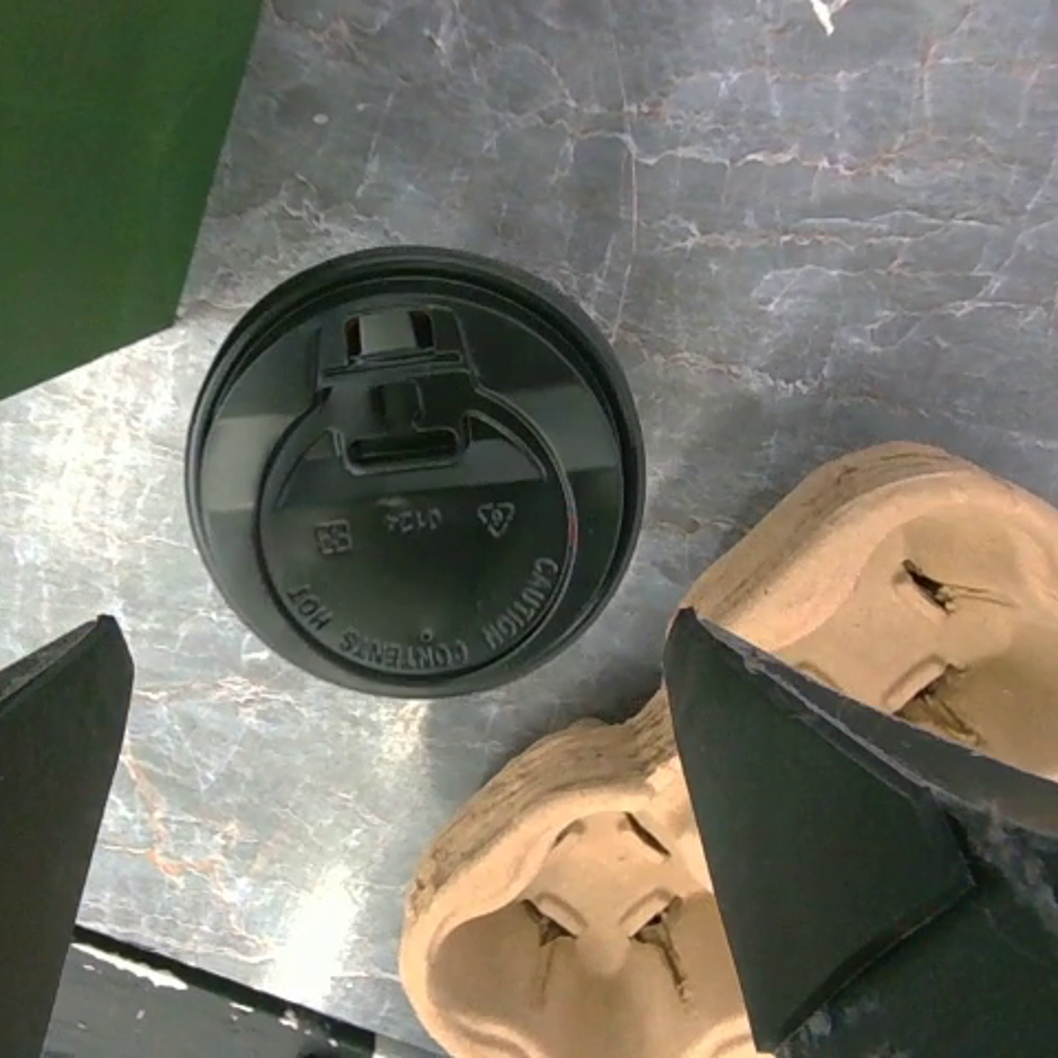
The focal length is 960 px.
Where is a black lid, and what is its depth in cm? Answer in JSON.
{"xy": [413, 472], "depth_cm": 17.7}
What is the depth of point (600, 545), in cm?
17.5
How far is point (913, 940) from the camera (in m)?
0.078
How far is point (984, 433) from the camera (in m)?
0.280
